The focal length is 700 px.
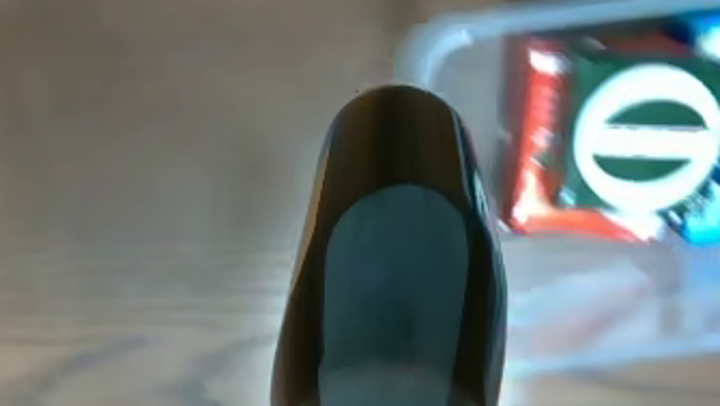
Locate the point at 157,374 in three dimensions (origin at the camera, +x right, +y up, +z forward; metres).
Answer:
(-0.106, -0.090, 0.366)

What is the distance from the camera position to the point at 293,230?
34.4cm

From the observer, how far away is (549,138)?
0.929 feet

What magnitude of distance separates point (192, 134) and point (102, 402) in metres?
0.157

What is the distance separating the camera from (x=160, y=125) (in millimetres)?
326

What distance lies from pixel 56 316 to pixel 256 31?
0.177 meters

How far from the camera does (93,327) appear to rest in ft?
1.170

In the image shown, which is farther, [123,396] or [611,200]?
[123,396]

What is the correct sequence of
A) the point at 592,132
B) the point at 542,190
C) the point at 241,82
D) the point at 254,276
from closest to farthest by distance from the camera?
1. the point at 592,132
2. the point at 542,190
3. the point at 241,82
4. the point at 254,276

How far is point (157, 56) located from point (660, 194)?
0.731 feet

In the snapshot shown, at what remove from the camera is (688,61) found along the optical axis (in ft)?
0.837

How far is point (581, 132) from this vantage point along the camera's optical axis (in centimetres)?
26.3

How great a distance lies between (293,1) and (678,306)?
249 millimetres

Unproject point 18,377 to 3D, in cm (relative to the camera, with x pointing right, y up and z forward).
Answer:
(-17.9, -9.1, 36.4)

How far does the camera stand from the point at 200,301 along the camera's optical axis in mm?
354

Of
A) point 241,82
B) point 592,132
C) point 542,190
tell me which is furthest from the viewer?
point 241,82

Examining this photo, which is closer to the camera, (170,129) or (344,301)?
(344,301)

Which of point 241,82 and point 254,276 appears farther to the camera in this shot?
point 254,276

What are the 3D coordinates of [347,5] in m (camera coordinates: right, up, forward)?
(-0.006, 0.088, 0.311)

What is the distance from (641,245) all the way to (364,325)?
11.55 inches

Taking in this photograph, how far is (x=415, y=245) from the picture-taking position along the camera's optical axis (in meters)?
0.106

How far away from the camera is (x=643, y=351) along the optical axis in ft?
1.218
